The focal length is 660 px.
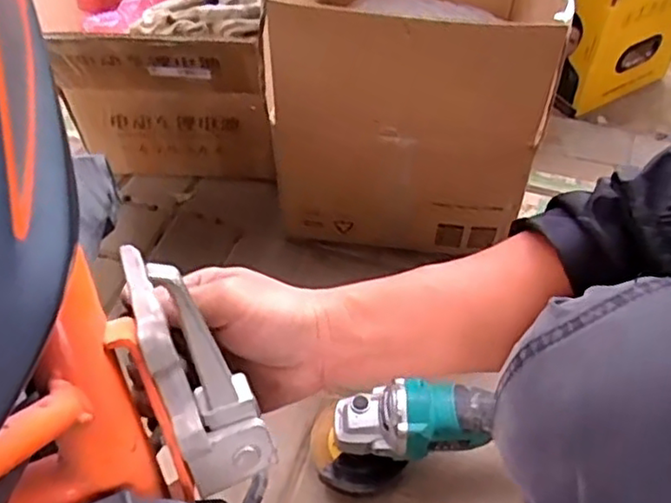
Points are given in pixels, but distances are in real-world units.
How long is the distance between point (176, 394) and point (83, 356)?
0.044 meters

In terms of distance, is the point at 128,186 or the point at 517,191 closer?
the point at 517,191

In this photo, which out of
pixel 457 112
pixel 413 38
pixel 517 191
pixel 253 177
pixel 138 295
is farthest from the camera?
pixel 253 177

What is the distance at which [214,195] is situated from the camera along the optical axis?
0.950m

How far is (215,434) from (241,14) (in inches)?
24.69

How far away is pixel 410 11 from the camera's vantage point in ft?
3.219

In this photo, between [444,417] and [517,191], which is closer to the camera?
[444,417]

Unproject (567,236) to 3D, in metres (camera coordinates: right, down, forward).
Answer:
(0.131, -0.009, 0.365)

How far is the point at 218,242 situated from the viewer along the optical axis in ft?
2.963

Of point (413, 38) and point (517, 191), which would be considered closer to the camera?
point (413, 38)

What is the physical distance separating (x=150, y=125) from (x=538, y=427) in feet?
2.483

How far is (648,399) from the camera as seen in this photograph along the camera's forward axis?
9.70 inches

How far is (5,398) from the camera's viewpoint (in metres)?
0.149

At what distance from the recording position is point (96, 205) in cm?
55.6

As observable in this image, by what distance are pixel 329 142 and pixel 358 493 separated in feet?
1.224

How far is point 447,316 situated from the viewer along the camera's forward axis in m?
0.372

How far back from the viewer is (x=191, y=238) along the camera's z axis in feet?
2.941

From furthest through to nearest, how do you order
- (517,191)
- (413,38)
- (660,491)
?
(517,191) → (413,38) → (660,491)

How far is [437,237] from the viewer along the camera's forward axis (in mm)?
834

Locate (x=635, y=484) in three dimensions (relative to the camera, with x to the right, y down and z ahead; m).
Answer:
(0.113, 0.088, 0.245)

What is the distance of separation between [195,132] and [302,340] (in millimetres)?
615

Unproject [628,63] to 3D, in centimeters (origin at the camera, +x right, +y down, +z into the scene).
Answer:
(50.1, -32.2, 109.4)

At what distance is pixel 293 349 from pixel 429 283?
85 mm
